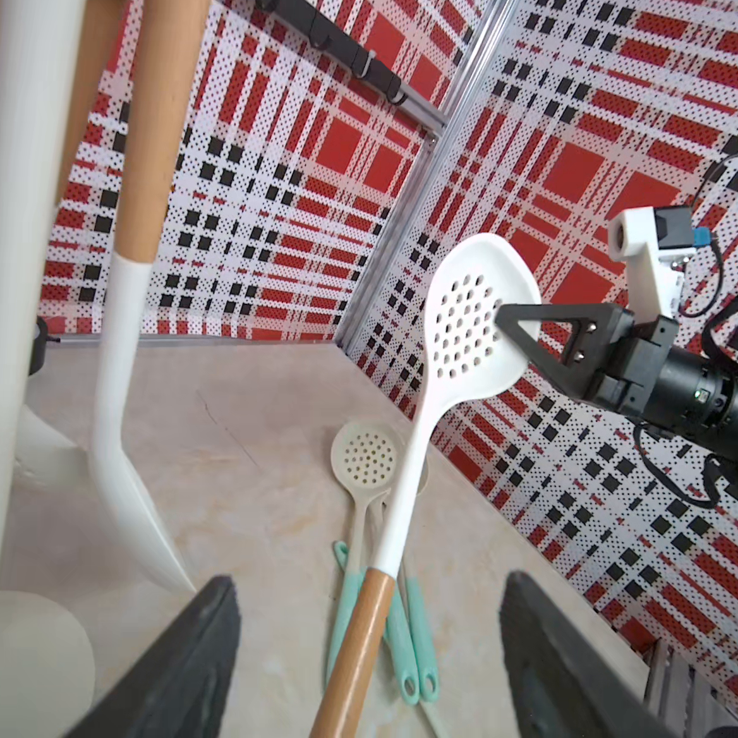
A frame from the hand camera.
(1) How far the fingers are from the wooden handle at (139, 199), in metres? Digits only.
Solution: 0.150
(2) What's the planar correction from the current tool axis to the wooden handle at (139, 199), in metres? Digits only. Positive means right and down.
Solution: (-0.085, -0.064)
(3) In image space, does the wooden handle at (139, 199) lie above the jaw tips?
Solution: yes
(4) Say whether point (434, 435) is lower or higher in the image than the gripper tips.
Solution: higher
